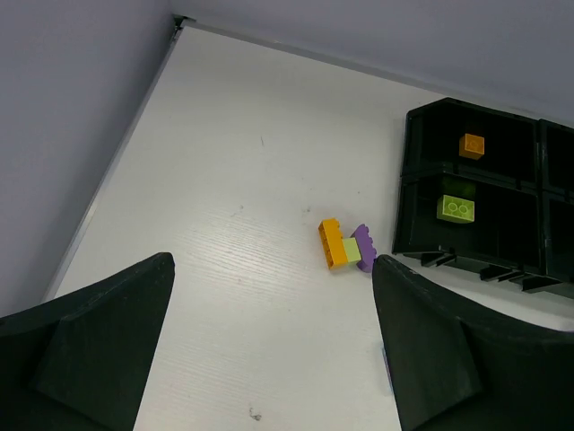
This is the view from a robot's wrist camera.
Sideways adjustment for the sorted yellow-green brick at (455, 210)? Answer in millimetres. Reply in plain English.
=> 253 millimeters right to line up with the sorted yellow-green brick at (455, 210).
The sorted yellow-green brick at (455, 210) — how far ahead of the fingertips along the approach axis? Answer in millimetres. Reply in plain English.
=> The sorted yellow-green brick at (455, 210): 253 millimeters.
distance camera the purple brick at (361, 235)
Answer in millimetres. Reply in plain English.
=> Roughly 472 millimeters from the viewpoint.
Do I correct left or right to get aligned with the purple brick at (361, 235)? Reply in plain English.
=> Easy: right.
